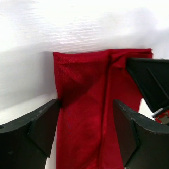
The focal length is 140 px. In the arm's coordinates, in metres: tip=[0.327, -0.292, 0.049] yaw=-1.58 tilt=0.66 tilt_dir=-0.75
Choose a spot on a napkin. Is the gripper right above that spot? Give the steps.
Napkin: pixel (83, 71)
Going straight down, the gripper lands at: (74, 90)
Error right in the image ≈ 0.013 m
Error up in the image ≈ 0.024 m
Image right, in the arm's axes = (cos(yaw), sin(yaw)) = (cos(-1.58), sin(-1.58)) = (-0.009, -1.000)
Image up, in the arm's axes = (-sin(yaw), cos(yaw)) = (1.000, -0.009)
Move = error right × image right + error up × image up = 0.013 × (-0.009, -1.000) + 0.024 × (1.000, -0.009) = (0.024, -0.013) m
New position = tip + move = (0.327, -0.292) + (0.024, -0.013) = (0.351, -0.305) m
Distance to move = √(0.024² + (-0.013)²) = 0.027 m
Lined up (within 0.02 m)? 0.027 ≥ 0.02, so no
